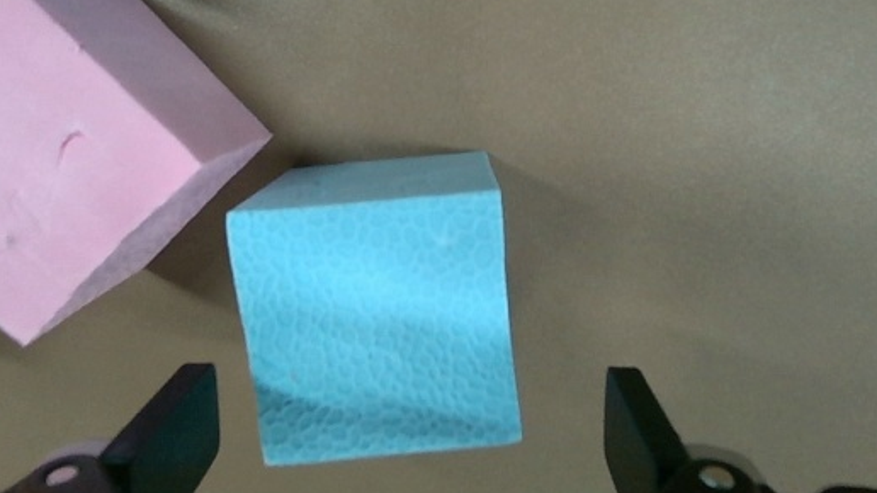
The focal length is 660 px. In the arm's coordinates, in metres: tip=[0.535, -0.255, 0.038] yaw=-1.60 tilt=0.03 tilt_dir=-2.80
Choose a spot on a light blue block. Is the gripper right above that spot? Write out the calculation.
Light blue block: pixel (369, 262)
Going straight down, the gripper lands at: (411, 404)
Gap right in the picture: about -0.006 m
Gap up in the picture: about 0.041 m
Picture right, in the arm's axes = (cos(yaw), sin(yaw)) = (cos(-1.60), sin(-1.60)) = (-0.029, -1.000)
Picture up, in the arm's axes = (-sin(yaw), cos(yaw)) = (1.000, -0.029)
Move = gap right * picture right + gap up * picture up = -0.006 * (-0.029, -1.000) + 0.041 * (1.000, -0.029) = (0.041, 0.005) m
New position = tip + move = (0.535, -0.255) + (0.041, 0.005) = (0.576, -0.250) m
Distance to move = sqrt(0.041^2 + 0.005^2) = 0.041 m
Lined up (within 0.02 m)? 0.041 >= 0.02, so no
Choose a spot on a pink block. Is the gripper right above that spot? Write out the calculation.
Pink block: pixel (70, 135)
Going straight down, the gripper lands at: (411, 404)
Gap right in the picture: about -0.069 m
Gap up in the picture: about 0.070 m
Picture right, in the arm's axes = (cos(yaw), sin(yaw)) = (cos(-1.60), sin(-1.60)) = (-0.029, -1.000)
Picture up, in the arm's axes = (-sin(yaw), cos(yaw)) = (1.000, -0.029)
Move = gap right * picture right + gap up * picture up = -0.069 * (-0.029, -1.000) + 0.070 * (1.000, -0.029) = (0.072, 0.067) m
New position = tip + move = (0.535, -0.255) + (0.072, 0.067) = (0.607, -0.188) m
Distance to move = sqrt(0.072^2 + 0.067^2) = 0.098 m
Lined up (within 0.02 m)? 0.098 >= 0.02, so no
